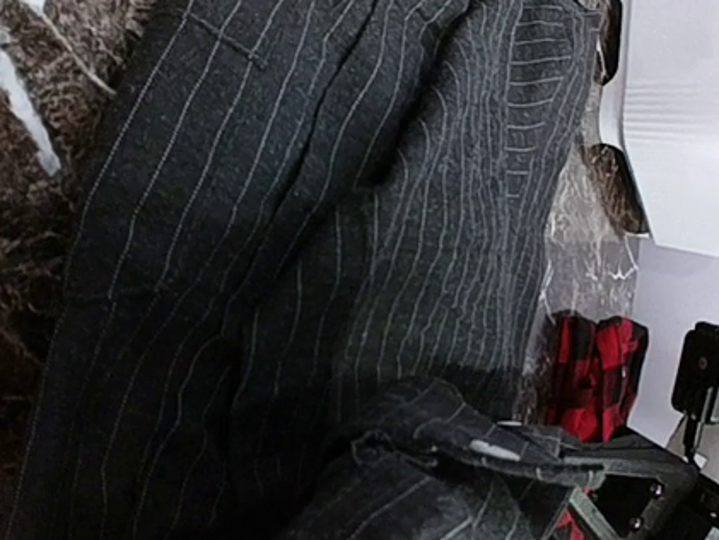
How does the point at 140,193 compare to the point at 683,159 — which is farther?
the point at 683,159

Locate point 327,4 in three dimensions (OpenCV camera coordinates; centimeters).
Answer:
(-1.1, -8.2, 16.9)

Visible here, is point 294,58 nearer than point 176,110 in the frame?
No

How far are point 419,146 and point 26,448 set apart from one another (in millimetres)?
160

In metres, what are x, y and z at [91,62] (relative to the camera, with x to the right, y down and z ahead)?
(-0.064, -0.049, 0.124)

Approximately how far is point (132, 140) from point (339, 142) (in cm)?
7.3

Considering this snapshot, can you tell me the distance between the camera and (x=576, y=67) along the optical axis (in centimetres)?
34.3

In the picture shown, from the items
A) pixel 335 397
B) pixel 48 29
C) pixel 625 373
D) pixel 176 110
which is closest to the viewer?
pixel 48 29

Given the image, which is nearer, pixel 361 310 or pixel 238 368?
pixel 238 368

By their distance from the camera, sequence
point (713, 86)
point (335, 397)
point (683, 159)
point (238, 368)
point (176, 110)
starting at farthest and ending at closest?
point (683, 159)
point (713, 86)
point (335, 397)
point (238, 368)
point (176, 110)

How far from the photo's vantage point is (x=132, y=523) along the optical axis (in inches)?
5.25

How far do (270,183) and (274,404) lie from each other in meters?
0.064

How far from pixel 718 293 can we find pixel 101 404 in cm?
81.2

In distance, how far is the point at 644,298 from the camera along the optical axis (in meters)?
0.773

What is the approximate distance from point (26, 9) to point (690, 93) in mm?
491

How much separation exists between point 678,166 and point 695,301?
0.348 m

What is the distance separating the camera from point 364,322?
0.642 ft

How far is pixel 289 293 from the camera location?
172 millimetres

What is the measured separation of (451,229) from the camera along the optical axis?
0.231 meters

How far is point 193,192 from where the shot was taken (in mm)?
142

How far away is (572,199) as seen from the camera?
433 mm

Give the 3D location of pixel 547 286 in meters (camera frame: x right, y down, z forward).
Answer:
(0.133, 0.011, 0.402)

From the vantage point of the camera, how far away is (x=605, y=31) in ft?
1.649
